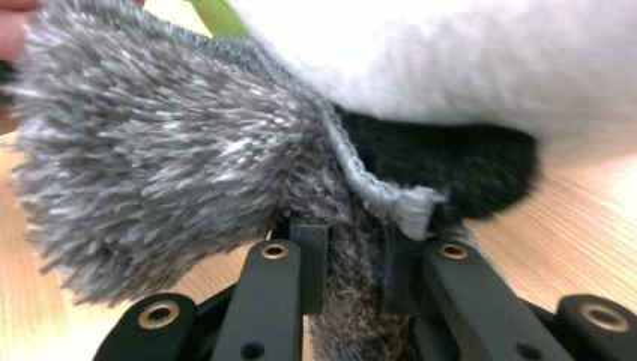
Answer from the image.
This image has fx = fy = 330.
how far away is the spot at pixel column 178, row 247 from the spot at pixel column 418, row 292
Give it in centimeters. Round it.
6
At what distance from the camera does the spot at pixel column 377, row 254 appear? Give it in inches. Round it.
3
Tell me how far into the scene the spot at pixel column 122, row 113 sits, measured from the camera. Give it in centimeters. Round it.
7
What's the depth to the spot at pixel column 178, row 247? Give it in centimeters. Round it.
8
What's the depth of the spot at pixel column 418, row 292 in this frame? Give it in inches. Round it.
3
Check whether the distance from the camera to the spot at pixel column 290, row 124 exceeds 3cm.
yes
